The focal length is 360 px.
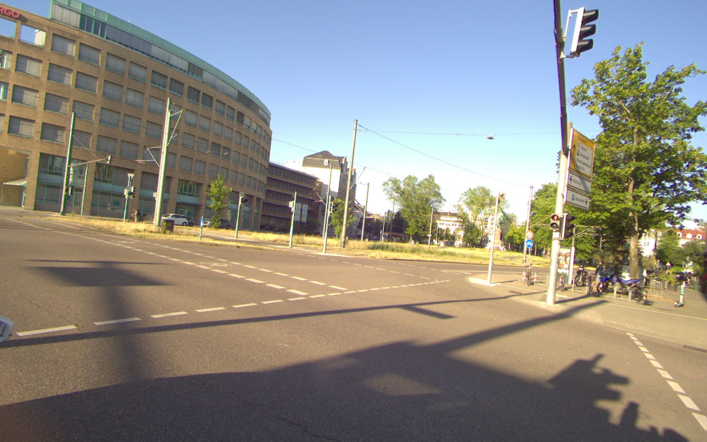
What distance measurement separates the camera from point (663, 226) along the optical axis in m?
28.3

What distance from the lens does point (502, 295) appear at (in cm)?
1389

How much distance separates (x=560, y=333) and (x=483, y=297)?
4.99m

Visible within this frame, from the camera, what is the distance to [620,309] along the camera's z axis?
13.9 m

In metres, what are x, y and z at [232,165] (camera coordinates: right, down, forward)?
(-22.54, -11.54, 66.57)

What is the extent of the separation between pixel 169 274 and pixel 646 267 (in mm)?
35307

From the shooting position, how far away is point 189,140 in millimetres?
57798

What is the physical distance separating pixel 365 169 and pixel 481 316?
24.3m

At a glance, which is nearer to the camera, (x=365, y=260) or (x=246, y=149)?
(x=365, y=260)

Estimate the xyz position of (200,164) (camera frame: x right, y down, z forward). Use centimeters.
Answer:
(-2546, -1048, 5995)

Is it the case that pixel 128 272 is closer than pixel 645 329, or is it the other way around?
pixel 128 272

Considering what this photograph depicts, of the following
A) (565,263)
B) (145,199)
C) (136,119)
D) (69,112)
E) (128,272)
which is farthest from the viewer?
(145,199)

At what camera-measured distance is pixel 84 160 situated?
154 feet

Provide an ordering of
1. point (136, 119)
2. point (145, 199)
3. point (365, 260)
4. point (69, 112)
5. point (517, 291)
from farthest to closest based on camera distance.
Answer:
point (145, 199), point (136, 119), point (69, 112), point (365, 260), point (517, 291)

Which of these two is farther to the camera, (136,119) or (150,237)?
(136,119)

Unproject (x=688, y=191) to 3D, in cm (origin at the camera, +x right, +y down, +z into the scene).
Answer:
(2845, -323, 3106)

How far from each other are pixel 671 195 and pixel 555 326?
32.3 meters

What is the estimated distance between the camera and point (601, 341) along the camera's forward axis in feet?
25.2

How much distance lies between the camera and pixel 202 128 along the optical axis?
196 ft

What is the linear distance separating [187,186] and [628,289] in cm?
6230

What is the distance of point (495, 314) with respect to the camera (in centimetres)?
925

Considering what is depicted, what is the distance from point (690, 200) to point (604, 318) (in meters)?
25.2

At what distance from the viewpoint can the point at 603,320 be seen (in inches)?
431
